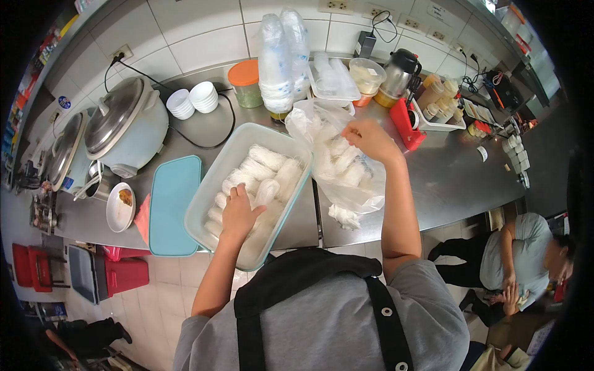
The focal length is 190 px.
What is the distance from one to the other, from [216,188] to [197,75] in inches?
20.82

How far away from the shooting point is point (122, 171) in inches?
19.87

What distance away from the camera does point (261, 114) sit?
731 mm

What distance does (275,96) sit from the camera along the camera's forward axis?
0.504m

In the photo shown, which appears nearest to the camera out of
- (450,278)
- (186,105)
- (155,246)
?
(155,246)

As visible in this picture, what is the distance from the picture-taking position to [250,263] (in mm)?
435

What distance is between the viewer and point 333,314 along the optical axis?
0.181 metres

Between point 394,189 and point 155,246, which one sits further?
point 155,246

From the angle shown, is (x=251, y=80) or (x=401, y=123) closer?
(x=251, y=80)

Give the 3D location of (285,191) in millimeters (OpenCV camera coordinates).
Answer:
(-18, -3, 538)

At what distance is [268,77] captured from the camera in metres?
0.438

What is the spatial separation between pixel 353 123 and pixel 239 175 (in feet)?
1.191

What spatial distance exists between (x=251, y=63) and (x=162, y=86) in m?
0.388

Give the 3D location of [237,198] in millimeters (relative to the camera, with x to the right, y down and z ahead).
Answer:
(-120, 12, 416)

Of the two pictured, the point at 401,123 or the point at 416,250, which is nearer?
the point at 416,250

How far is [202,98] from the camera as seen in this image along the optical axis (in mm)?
607

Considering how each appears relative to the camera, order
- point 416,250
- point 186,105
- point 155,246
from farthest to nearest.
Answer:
point 186,105 > point 155,246 > point 416,250

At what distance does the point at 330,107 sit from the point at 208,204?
0.442 meters

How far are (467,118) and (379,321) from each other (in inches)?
44.31

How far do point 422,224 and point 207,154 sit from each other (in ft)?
2.826

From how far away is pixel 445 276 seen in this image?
91.3 centimetres

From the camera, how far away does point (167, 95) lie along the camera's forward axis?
22.83 inches

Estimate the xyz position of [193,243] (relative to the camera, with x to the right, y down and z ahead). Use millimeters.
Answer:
(-292, 150, 501)
